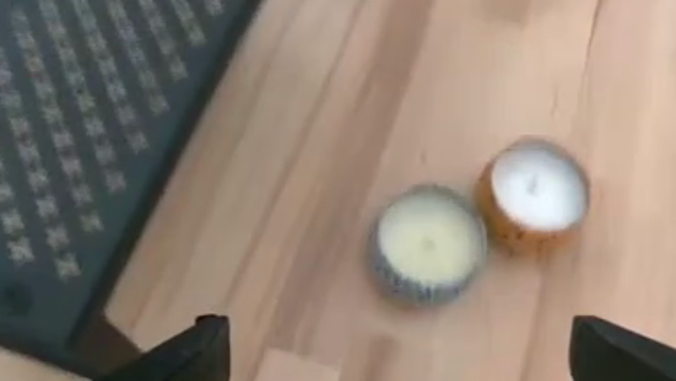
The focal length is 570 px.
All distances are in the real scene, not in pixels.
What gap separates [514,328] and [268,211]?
6.14 inches

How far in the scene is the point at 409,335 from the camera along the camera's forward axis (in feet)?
1.012

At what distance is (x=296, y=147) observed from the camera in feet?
1.177

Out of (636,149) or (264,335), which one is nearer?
(264,335)

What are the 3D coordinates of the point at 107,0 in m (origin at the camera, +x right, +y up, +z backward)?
(-0.088, 0.072, -0.228)

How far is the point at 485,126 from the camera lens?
374mm

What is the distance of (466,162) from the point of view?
0.361 meters

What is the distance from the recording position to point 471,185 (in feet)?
1.160

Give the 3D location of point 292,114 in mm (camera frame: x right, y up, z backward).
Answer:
(-28, 47, -370)

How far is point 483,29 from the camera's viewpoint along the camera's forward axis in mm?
411

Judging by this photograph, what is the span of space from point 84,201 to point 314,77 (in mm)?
221

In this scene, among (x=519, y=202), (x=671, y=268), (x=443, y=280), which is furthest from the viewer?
(x=671, y=268)

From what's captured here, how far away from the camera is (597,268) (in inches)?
13.09

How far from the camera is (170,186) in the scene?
34.2 cm

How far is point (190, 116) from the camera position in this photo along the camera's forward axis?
20.8cm

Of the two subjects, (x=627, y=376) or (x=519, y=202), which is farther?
(x=519, y=202)

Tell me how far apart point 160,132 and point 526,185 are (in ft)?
0.672

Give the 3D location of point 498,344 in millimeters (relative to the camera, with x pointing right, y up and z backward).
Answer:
(89, -85, -308)

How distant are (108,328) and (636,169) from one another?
1.072 feet

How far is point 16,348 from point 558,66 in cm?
36.4

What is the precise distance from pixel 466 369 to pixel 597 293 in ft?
0.305

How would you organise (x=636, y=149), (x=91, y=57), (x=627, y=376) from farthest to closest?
(x=636, y=149) > (x=91, y=57) > (x=627, y=376)
